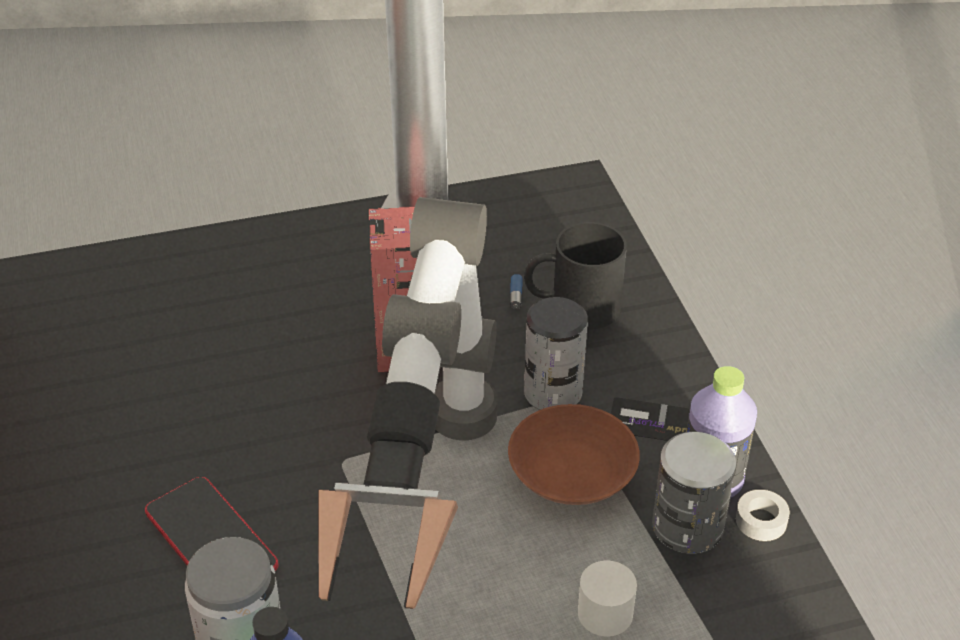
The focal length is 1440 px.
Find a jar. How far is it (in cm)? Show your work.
Pixel: (229, 588)
Edge pixels: (186, 595), (276, 583)
Size in pixels = √((276 − 186)² + (595 − 583)²) = 91 px
True size ≈ 8.1 cm
Depth = focal length × true size ÷ size in pixels = 1440 × 8.1 ÷ 91 = 128.2 cm
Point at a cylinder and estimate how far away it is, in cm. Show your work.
Pixel: (607, 598)
Edge pixels: (579, 595), (634, 601)
Size in pixels = √((634 − 579)² + (601 − 595)²) = 55 px
True size ≈ 5.3 cm
Depth = focal length × true size ÷ size in pixels = 1440 × 5.3 ÷ 55 = 138.8 cm
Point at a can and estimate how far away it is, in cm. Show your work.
Pixel: (555, 352)
Edge pixels: (554, 405), (557, 297)
Size in pixels = √((557 − 554)² + (405 − 297)²) = 108 px
True size ≈ 12.3 cm
Depth = focal length × true size ÷ size in pixels = 1440 × 12.3 ÷ 108 = 164.0 cm
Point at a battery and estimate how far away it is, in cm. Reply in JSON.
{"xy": [516, 292], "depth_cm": 175.2}
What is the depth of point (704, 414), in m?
1.47
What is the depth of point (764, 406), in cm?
276.6
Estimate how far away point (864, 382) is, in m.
2.81
